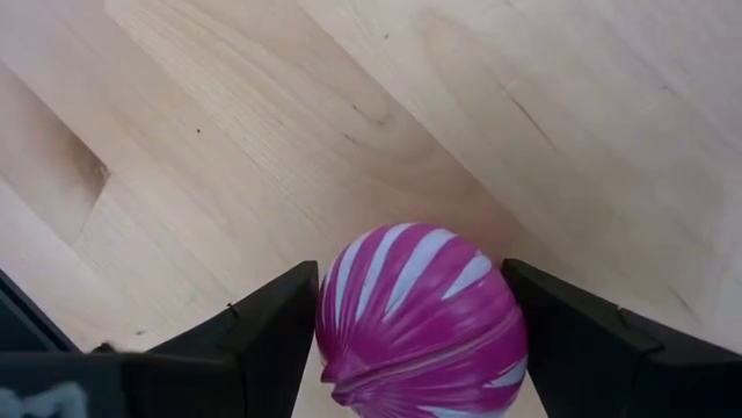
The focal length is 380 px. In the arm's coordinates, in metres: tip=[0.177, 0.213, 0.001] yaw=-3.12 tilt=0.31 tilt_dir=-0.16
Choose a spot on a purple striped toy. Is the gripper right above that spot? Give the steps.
Purple striped toy: at (421, 326)
Spot straight below the gripper: (409, 276)
Gap right in the image: about 0.008 m
Gap up in the image: about 0.004 m
Image right, in the arm's axes = (cos(yaw), sin(yaw)) = (cos(-3.12), sin(-3.12)) = (-1.000, -0.022)
Image up, in the arm's axes = (-sin(yaw), cos(yaw)) = (0.022, -1.000)
Move = gap right * image right + gap up * image up = 0.008 * (-1.000, -0.022) + 0.004 * (0.022, -1.000) = (-0.008, -0.004) m
New position = tip + move = (0.177, 0.213) + (-0.008, -0.004) = (0.169, 0.209) m
Distance to move = sqrt((-0.008)^2 + (-0.004)^2) = 0.009 m
Lined up (within 0.02 m)? 0.009 < 0.02, so yes
